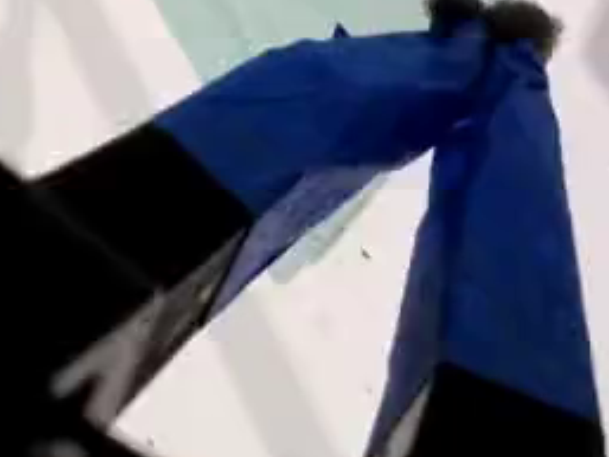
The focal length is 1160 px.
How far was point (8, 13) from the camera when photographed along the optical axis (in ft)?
1.333

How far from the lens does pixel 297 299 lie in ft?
0.944

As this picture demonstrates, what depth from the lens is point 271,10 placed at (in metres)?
0.267

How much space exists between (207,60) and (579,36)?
129 mm

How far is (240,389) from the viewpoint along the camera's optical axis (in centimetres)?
32.1

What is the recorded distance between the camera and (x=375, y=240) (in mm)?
253

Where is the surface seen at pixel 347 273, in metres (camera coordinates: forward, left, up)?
(0.267, -0.010, -0.010)

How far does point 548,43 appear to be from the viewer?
0.195 m

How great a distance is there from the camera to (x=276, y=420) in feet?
1.013

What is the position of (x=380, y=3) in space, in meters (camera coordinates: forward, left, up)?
(0.232, -0.015, 0.045)

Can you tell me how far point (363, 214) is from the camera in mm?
256

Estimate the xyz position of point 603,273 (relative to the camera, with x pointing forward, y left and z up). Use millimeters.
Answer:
(199, -52, -8)

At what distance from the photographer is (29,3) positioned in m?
0.388
